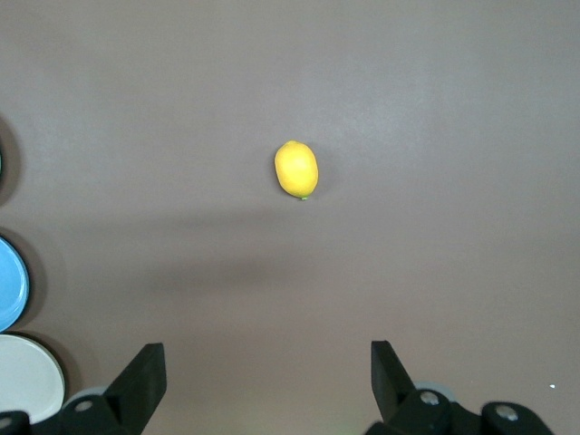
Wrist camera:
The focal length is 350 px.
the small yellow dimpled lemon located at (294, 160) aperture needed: 62 millimeters
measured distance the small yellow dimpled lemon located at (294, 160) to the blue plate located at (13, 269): 491 millimeters
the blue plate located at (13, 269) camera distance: 566 millimeters
